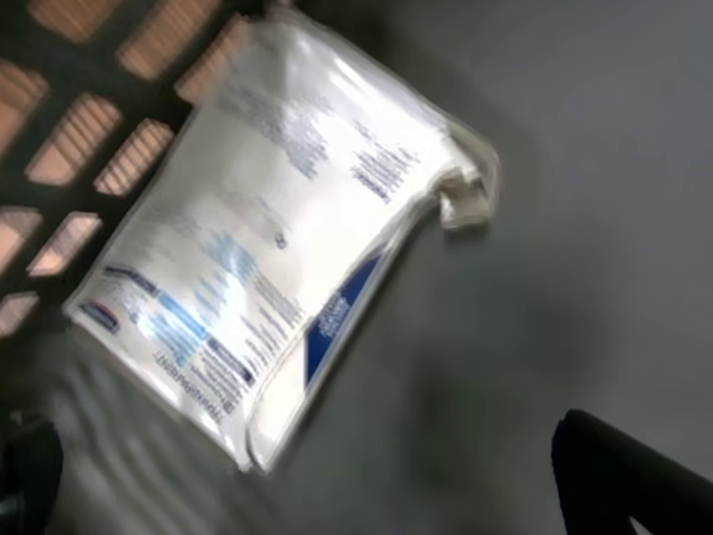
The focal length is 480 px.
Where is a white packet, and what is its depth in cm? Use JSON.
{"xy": [317, 155], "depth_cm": 13.4}
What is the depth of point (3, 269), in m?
0.14
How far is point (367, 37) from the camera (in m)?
0.14
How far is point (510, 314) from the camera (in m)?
0.14
